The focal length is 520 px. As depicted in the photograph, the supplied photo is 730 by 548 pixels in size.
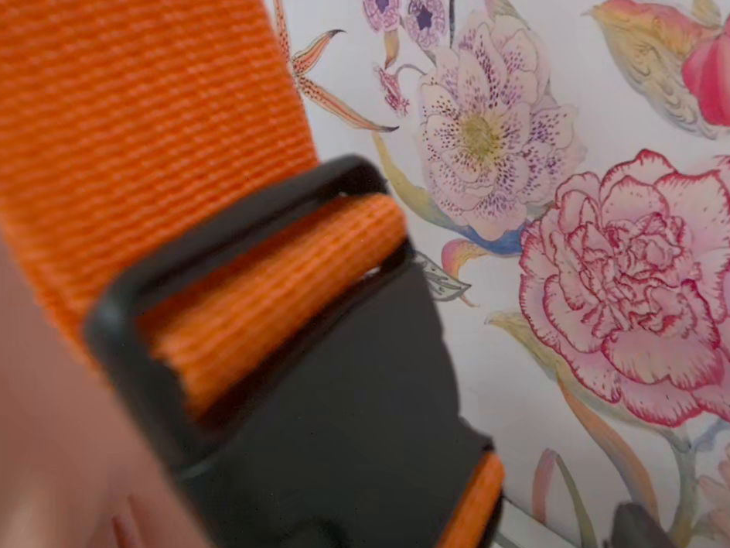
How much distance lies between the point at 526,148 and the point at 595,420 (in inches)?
5.61

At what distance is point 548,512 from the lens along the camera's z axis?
0.33 m

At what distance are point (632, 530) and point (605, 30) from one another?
185mm

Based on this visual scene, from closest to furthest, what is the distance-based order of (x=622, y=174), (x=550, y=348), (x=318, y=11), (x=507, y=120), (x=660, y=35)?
(x=660, y=35)
(x=622, y=174)
(x=507, y=120)
(x=550, y=348)
(x=318, y=11)

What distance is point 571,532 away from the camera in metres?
0.31

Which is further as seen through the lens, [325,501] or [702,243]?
[702,243]

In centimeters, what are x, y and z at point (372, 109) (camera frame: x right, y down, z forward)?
(0.7, -10.3, 34.5)

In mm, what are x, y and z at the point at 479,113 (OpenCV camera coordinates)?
(62, -81, 268)

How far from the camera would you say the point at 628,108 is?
0.648 feet

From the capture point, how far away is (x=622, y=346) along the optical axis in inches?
9.45

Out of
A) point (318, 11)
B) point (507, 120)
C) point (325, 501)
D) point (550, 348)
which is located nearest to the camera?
point (325, 501)

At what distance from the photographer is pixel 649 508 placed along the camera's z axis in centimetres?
25.7

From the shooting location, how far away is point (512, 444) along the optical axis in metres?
0.34

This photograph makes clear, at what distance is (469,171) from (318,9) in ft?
0.52

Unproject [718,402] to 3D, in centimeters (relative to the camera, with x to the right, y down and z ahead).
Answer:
(15.5, 5.3, 20.7)

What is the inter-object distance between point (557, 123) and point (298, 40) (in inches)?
9.03

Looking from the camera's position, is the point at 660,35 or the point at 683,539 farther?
the point at 683,539

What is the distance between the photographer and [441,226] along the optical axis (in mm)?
327

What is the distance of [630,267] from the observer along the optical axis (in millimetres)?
221

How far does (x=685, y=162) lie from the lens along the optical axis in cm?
18.6

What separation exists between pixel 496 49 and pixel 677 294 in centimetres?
13.8

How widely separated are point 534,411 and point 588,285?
3.84 inches

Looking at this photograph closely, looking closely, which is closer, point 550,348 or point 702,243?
point 702,243
